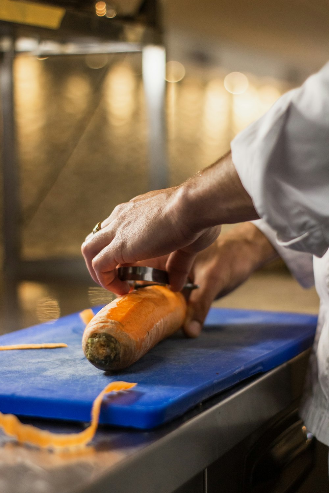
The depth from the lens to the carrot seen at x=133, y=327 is 80cm.
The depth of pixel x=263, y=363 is 84cm.
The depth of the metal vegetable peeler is 89cm.
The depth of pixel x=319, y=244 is 70cm.
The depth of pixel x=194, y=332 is 94cm.
